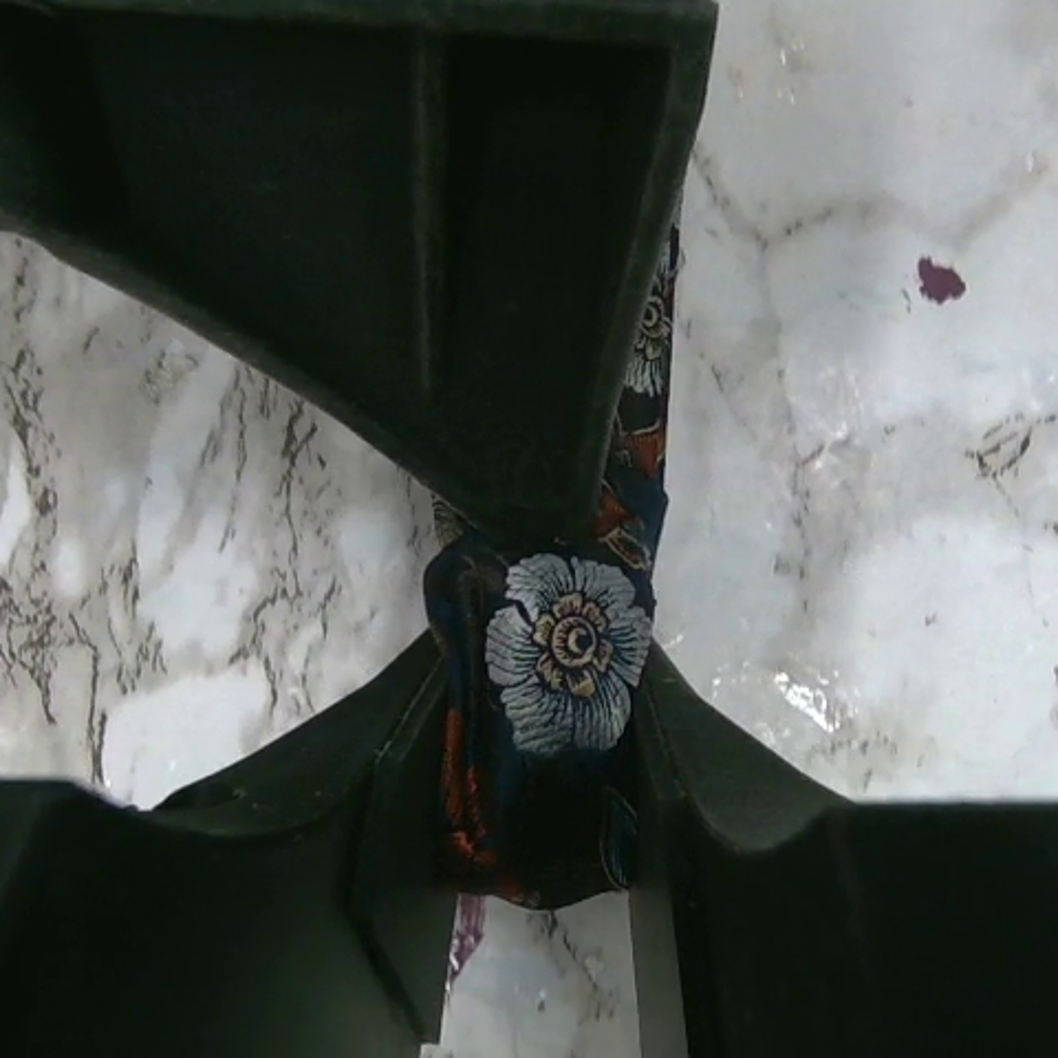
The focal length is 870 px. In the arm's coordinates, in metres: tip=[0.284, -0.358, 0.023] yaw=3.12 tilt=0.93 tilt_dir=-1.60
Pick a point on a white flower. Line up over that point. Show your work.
White flower: pixel (569, 640)
Going straight down, the gripper lands at: (542, 648)
Gap right in the picture ≈ 0.005 m
Gap up in the picture ≈ 0.004 m
Picture right, in the arm's axes = (cos(yaw), sin(yaw)) = (cos(3.12), sin(3.12)) = (-1.000, 0.022)
Picture up, in the arm's axes = (-sin(yaw), cos(yaw)) = (-0.022, -1.000)
Move = gap right × picture right + gap up × picture up = 0.005 × (-1.000, 0.022) + 0.004 × (-0.022, -1.000) = (-0.005, -0.004) m
Target = tip + move = (0.284, -0.358) + (-0.005, -0.004) = (0.279, -0.362) m
Distance to move = √((-0.005)² + (-0.004)²) = 0.006 m
Lined up before the move (within 0.02 m)? 0.006 < 0.02, so yes
